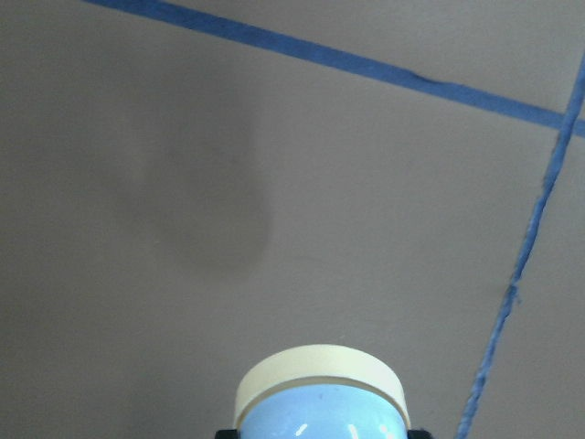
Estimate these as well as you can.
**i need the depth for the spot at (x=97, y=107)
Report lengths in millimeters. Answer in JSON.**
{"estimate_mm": 228}

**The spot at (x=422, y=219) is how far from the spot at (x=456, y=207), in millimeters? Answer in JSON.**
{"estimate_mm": 23}

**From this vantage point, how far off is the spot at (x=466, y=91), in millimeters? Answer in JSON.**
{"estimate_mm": 255}

